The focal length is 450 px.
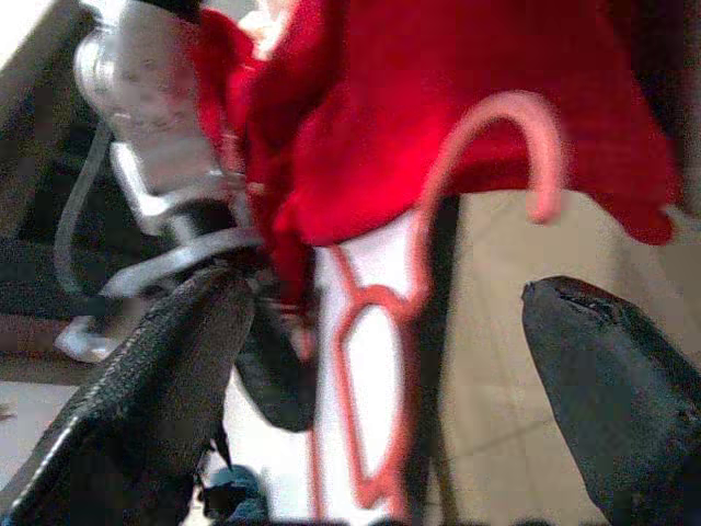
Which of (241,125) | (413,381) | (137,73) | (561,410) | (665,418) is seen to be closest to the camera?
(665,418)

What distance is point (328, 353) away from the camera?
25.3 cm

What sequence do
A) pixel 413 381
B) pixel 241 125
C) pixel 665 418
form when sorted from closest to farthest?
pixel 665 418
pixel 413 381
pixel 241 125

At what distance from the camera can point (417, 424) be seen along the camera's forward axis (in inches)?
6.46

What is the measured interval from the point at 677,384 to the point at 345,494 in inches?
6.62

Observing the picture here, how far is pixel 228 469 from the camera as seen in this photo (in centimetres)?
34.0

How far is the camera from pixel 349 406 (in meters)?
0.205

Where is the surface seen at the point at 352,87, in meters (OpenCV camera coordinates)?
(-0.001, -0.100, 0.254)

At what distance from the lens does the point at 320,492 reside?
8.76 inches

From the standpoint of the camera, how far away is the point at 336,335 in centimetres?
24.3

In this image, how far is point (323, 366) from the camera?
253mm

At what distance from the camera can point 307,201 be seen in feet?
0.918

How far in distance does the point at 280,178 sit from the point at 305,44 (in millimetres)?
92

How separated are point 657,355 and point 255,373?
23.0 centimetres

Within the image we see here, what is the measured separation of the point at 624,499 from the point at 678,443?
1.5 cm

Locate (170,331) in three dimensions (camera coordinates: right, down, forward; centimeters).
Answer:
(-2.9, 1.1, 6.9)

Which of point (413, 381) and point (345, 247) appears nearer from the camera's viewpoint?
point (413, 381)

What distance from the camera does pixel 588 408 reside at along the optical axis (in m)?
0.075

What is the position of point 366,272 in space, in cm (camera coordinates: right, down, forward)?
(0.6, 0.5, 22.7)

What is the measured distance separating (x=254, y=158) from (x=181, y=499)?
297mm

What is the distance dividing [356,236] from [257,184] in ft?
0.388

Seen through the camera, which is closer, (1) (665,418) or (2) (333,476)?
(1) (665,418)
